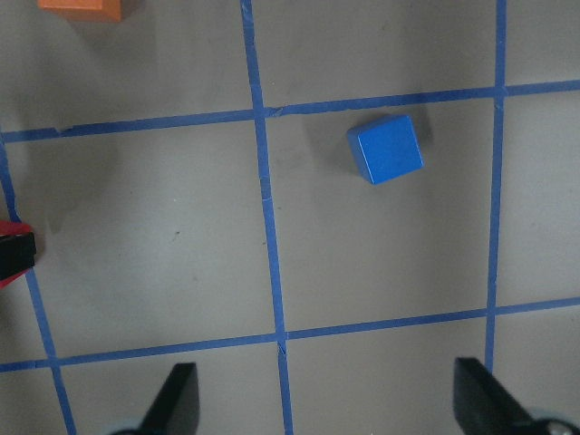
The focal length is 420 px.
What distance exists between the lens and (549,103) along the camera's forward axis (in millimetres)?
419

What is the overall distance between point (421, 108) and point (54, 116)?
13.68 inches

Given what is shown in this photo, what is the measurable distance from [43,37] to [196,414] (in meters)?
0.375

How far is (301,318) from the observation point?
458 millimetres

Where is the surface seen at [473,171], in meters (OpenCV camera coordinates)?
(0.186, -0.047, 0.431)

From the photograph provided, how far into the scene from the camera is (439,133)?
16.48 inches

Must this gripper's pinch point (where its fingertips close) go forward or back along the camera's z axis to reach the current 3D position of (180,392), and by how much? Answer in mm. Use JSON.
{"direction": "back", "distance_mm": 36}

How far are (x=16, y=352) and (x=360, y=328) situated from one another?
1.209 feet

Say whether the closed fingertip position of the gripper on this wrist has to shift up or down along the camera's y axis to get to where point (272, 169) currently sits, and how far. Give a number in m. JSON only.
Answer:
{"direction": "up", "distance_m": 0.105}

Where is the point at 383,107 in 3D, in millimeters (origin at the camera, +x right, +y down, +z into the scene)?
(89, -107, 408)

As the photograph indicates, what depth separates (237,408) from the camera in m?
0.481

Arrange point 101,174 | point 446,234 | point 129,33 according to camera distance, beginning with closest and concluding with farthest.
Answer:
point 129,33, point 101,174, point 446,234

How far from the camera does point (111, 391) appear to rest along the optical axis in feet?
1.522

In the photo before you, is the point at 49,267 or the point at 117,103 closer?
the point at 117,103

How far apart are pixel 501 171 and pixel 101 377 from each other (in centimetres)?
47.9

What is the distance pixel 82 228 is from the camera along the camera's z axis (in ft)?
1.369

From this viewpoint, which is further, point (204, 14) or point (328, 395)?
point (328, 395)

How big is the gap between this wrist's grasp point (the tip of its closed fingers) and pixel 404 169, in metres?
0.253

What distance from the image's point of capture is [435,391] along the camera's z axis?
19.44 inches

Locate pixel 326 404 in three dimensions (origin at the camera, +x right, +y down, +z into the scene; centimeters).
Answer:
(4.0, 21.7, 48.8)

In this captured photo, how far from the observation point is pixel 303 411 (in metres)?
0.488

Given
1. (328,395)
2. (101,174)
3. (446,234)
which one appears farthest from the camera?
(328,395)

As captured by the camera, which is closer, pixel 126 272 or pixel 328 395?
pixel 126 272

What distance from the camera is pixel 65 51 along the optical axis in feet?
1.237

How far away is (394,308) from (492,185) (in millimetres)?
166

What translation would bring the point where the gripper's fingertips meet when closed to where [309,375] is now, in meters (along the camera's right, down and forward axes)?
(0.008, 0.121, 0.316)

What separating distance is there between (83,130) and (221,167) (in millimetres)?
132
